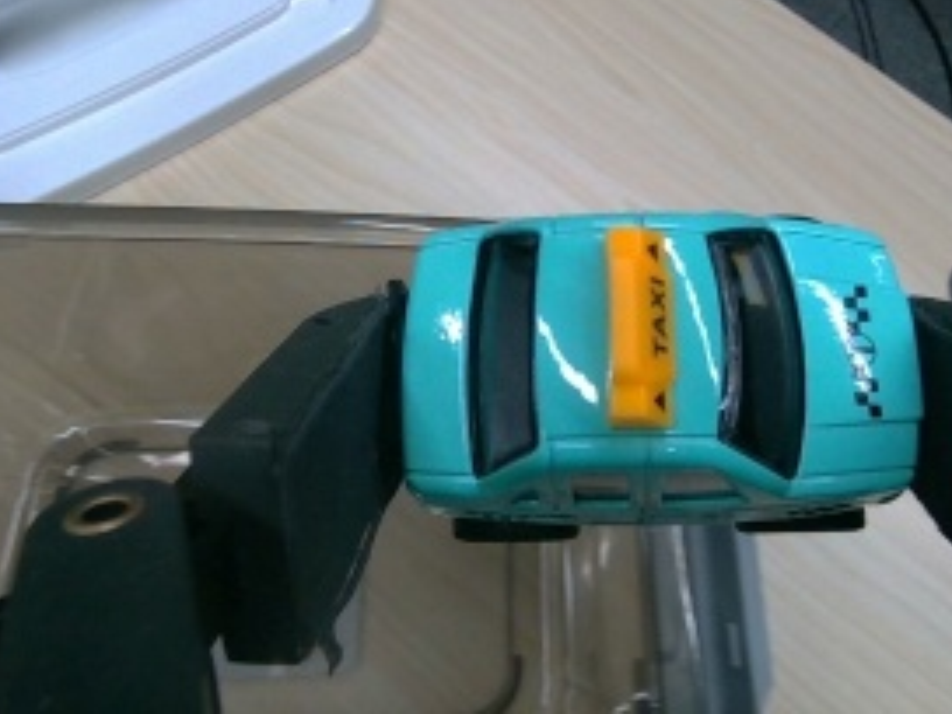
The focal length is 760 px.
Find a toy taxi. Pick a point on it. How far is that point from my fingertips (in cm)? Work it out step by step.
Where the fingertips would meet: at (643, 338), depth: about 11.2 cm
Toy taxi: at (656, 362), depth: about 7.9 cm
Forward = object depth - fingertip depth = 7.9 - 11.2 = -3.3 cm
Right of the fingertips: about -0.1 cm
Down from the fingertips: about 0.1 cm
Distance = sqrt(forward^2 + right^2 + down^2) = sqrt((-3.3)^2 + (-0.1)^2 + 0.1^2) = 3.3 cm
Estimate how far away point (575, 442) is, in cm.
7.9
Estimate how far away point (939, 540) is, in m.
0.322
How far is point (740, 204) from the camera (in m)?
0.379
